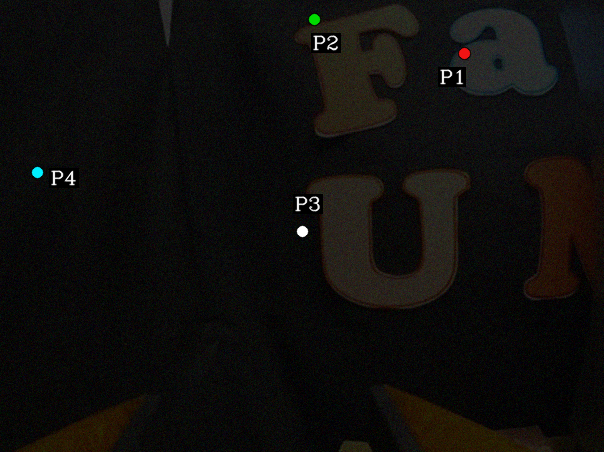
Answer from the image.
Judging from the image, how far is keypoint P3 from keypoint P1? Roughly 561 mm in a straight line.
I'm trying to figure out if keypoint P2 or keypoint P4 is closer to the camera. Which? Keypoint P4 is in front.
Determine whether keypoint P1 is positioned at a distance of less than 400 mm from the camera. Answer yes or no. No
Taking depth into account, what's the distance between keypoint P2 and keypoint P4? About 707 mm, straight-line.
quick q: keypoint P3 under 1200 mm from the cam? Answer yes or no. Yes
